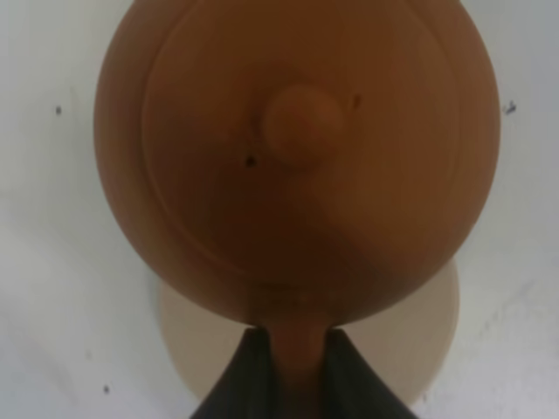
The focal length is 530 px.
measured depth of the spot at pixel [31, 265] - 209 mm
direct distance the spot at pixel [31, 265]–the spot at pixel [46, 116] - 58 mm
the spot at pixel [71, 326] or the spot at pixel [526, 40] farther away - The spot at pixel [71, 326]
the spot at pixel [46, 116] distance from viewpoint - 200 mm
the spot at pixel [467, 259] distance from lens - 191 mm
